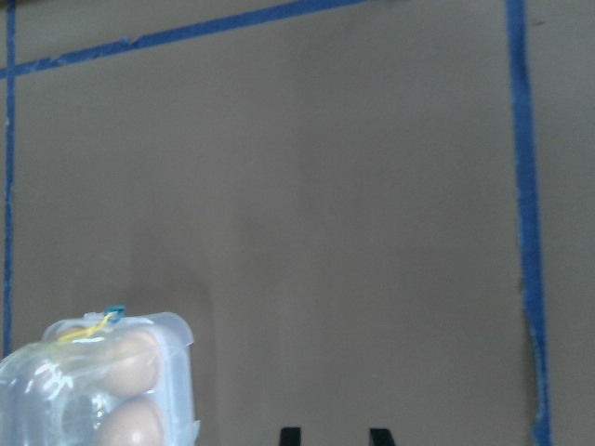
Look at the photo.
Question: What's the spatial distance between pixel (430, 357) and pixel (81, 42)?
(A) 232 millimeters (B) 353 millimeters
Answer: (B) 353 millimeters

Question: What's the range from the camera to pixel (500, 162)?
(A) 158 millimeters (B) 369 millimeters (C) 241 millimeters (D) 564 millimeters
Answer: (C) 241 millimeters

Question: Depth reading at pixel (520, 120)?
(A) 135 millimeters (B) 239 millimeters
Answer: (B) 239 millimeters

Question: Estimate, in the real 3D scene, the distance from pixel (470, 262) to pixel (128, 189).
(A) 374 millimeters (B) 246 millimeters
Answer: (B) 246 millimeters

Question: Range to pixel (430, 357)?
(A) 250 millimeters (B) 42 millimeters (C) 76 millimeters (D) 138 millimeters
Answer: (A) 250 millimeters

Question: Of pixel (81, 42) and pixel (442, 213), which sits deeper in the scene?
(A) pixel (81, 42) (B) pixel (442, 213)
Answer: (A) pixel (81, 42)

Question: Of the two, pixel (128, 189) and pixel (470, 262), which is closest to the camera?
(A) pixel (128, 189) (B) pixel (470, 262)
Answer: (B) pixel (470, 262)

